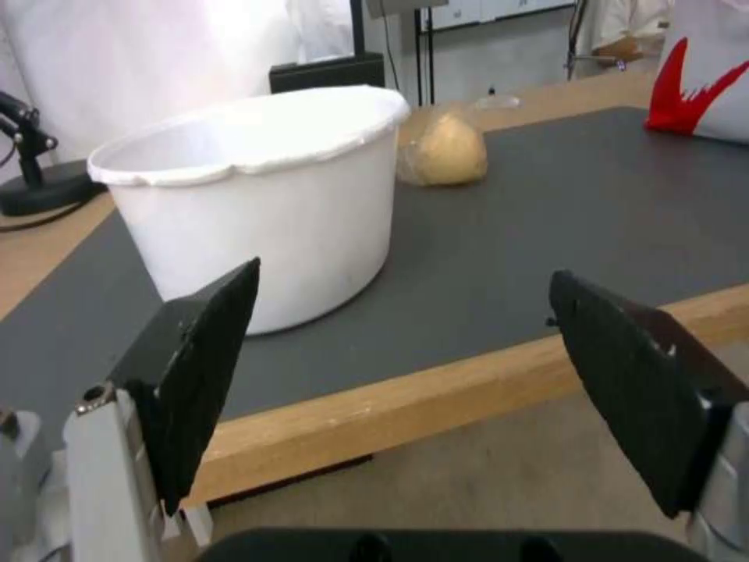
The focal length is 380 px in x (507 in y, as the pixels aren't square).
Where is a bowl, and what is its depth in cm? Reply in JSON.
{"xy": [265, 204], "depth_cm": 22.0}
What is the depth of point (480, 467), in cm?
114.4
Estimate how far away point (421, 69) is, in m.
2.766
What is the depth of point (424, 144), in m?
0.417
